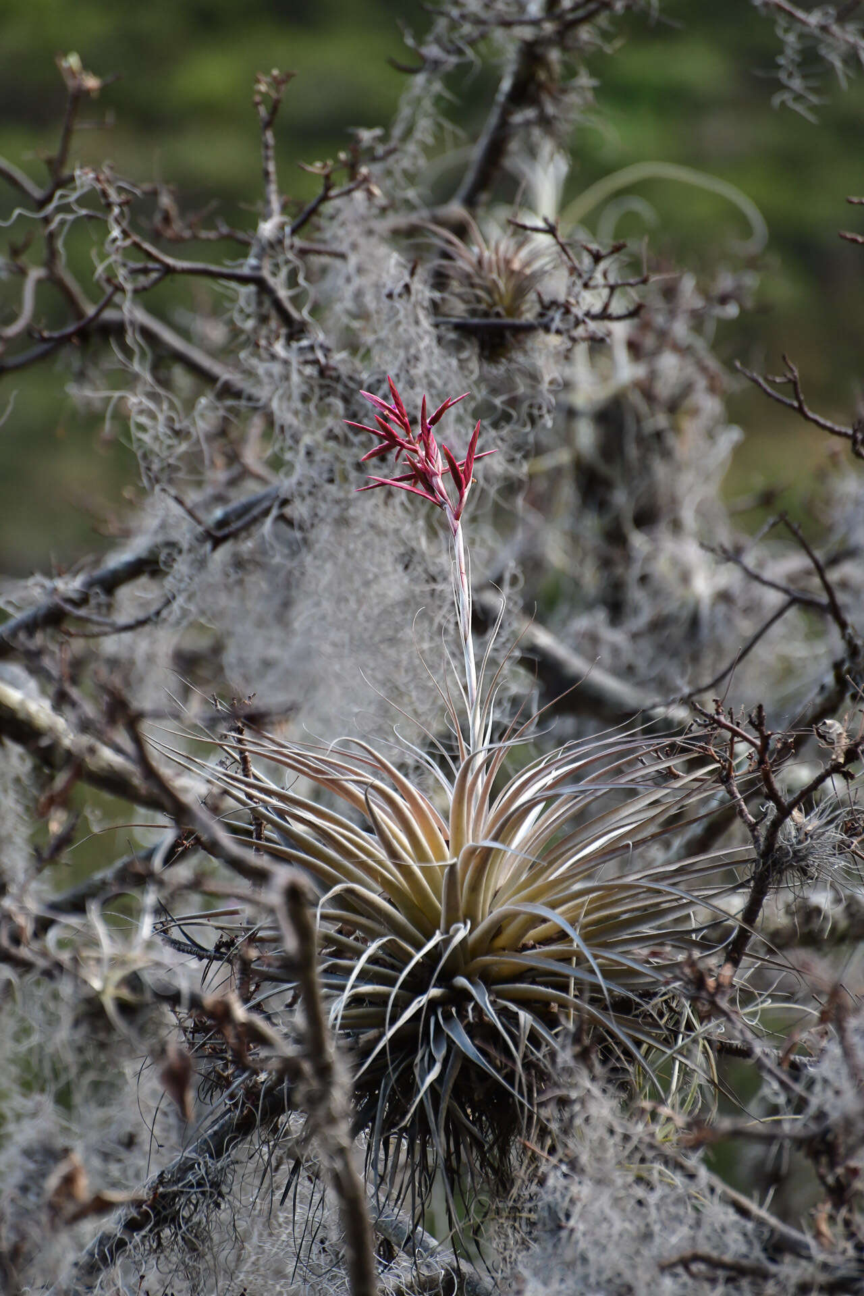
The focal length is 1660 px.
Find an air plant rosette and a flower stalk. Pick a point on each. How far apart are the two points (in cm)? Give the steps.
Air plant rosette: at (490, 894), depth ≈ 94.6 cm
Flower stalk: at (437, 491), depth ≈ 98.2 cm
Difference in the image plane ≈ 23.5 cm
Depth difference = 98.2 - 94.6 = 3.6 cm
Distance = sqrt(difference in the image plane^2 + depth difference^2) = sqrt(23.5^2 + 3.6^2) = 23.8 cm
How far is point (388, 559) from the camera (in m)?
1.304
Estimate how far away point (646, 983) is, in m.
0.928
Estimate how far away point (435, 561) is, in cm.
130.0
